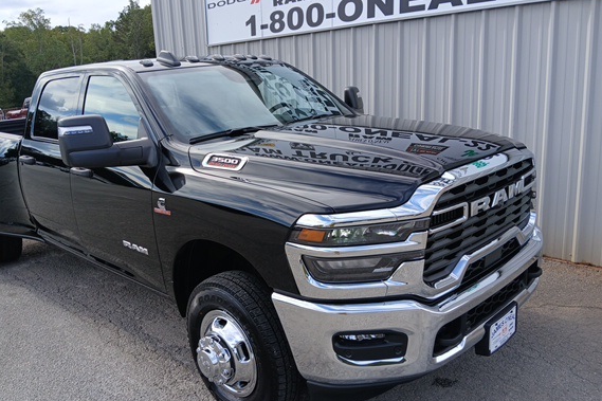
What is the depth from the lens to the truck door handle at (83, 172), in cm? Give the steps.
Opposite edges: (70, 169), (93, 174)
Physical size across the line of sight ≈ 16.6 cm
Size in the image = √((93 − 70)² + (174 − 169)²) = 24 px
Focal length ≈ 510 px
Depth = focal length × physical size ÷ size in the image = 510 × 16.6 ÷ 24 = 352.8 cm
